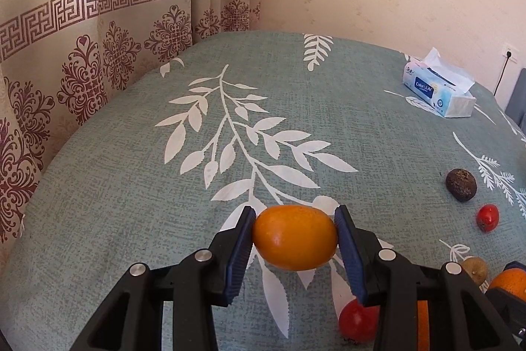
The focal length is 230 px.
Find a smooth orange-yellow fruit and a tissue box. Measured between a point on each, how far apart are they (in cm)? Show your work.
Smooth orange-yellow fruit: at (294, 237), depth ≈ 9.9 cm
Tissue box: at (449, 99), depth ≈ 29.5 cm
Gap across the image ≈ 27.3 cm
Depth gap = 29.5 - 9.9 = 19.6 cm
Total distance = √(gap across the image² + depth gap²) = √(27.3² + 19.6²) = 33.6 cm
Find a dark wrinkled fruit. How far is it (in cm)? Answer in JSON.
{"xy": [461, 183], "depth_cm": 18.5}
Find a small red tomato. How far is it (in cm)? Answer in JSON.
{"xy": [358, 321], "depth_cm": 9.4}
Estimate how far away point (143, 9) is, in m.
0.321
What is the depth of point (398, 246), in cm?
15.3
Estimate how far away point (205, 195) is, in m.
0.170
